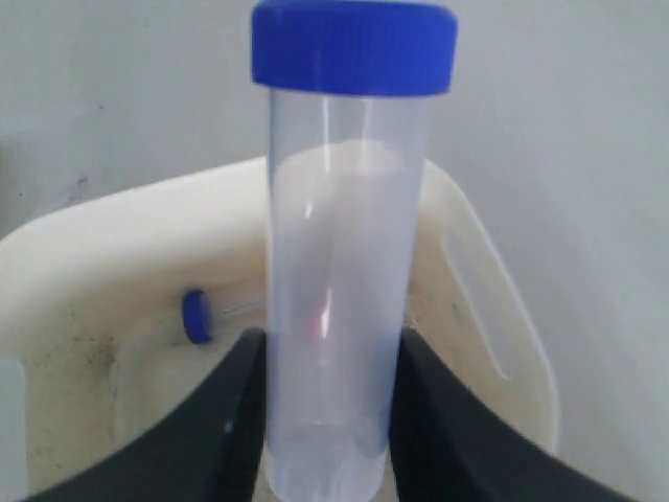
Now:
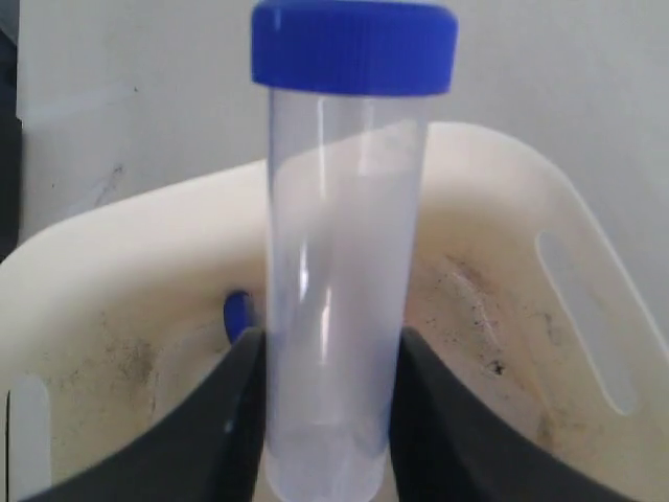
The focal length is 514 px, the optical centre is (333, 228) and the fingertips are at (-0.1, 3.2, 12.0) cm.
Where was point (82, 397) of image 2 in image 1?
[52, 380]
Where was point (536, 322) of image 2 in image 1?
[447, 312]
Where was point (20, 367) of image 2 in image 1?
[1, 346]
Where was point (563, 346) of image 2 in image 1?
[465, 328]
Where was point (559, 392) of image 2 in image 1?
[466, 370]
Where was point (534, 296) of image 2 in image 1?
[444, 289]
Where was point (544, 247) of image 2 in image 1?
[447, 244]
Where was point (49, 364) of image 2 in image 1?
[26, 347]
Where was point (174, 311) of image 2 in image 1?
[136, 307]
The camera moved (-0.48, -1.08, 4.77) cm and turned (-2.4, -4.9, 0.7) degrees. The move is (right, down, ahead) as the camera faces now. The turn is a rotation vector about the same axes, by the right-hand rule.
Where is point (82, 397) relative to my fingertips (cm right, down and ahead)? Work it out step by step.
Match in image 1: (52, 380)
Lens distortion: small
Without the rotation = (52, 380) rotated by (2.4, 4.9, -0.7) degrees = (111, 354)
Parallax in y = 354 − 397 = -43 px
Pixels from centre = 354 − 228 = 126 px
Depth = (focal length × move down − pixels from centre × move ahead) ÷ parallax = (514 × (-1.08) − 126 × 4.77) ÷ (-43) = (-555.12 − 601.02) ÷ (-43) = -1156.14 ÷ (-43) = 26.9 cm
Right of the camera ≈ -13.0 cm
Down from the camera ≈ 8.8 cm
From the fingertips = (right, down, depth) − fingertips = (-13.0, 8.8, 26.9) − (-0.1, 3.2, 12.0) = (-12.9, 5.6, 14.9) cm
Between the fingers? no
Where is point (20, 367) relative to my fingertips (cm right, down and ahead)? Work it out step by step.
Match in image 1: (1, 346)
Lens distortion: small
Without the rotation = (1, 346) rotated by (2.4, 4.9, -0.7) degrees = (64, 322)
Parallax in y = 322 − 367 = -45 px
Pixels from centre = 322 − 228 = 94 px
Depth = (focal length × move down − pixels from centre × move ahead) ÷ parallax = (514 × (-1.08) − 94 × 4.77) ÷ (-45) = (-555.12 − 448.38) ÷ (-45) = -1003.5 ÷ (-45) = 22.3 cm
Right of the camera ≈ -13.4 cm
Down from the camera ≈ 5.9 cm
From the fingertips = (right, down, depth) − fingertips = (-13.4, 5.9, 22.3) − (-0.1, 3.2, 12.0) = (-13.3, 2.7, 10.3) cm
Between the fingers? no
